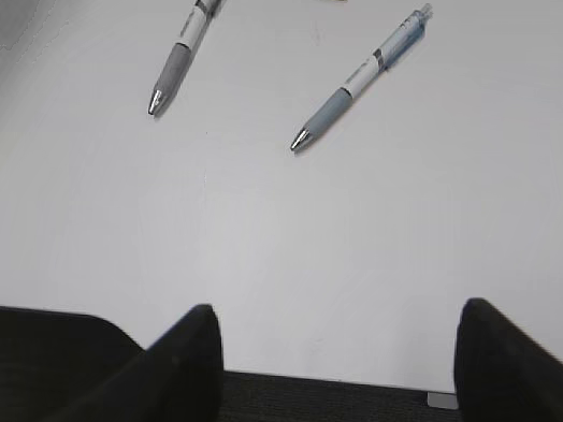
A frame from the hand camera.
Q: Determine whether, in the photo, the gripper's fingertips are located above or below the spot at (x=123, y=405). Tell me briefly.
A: In the photo, the gripper's fingertips are above the spot at (x=123, y=405).
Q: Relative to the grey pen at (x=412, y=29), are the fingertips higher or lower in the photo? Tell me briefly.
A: In the photo, the fingertips appear lower than the grey pen at (x=412, y=29).
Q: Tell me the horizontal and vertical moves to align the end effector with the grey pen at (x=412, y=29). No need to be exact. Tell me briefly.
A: 5 cm right and 5 cm up.
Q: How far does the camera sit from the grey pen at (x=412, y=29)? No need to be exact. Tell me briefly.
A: The camera is 36 cm from the grey pen at (x=412, y=29).
